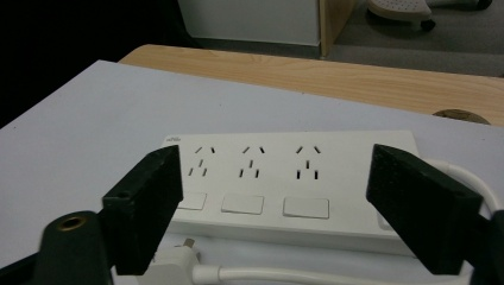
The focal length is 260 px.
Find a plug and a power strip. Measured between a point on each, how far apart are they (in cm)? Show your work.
Plug: pixel (178, 260), depth ≈ 15.5 cm
Power strip: pixel (285, 183), depth ≈ 18.6 cm
Offset across the image ≈ 8.0 cm
Depth offset = 18.6 - 15.5 = 3.1 cm
Straight-line distance = sqrt(offset across the image^2 + depth offset^2) = sqrt(8.0^2 + 3.1^2) = 8.6 cm
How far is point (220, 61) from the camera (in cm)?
41.9
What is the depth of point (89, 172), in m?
0.277
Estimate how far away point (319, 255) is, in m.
0.172
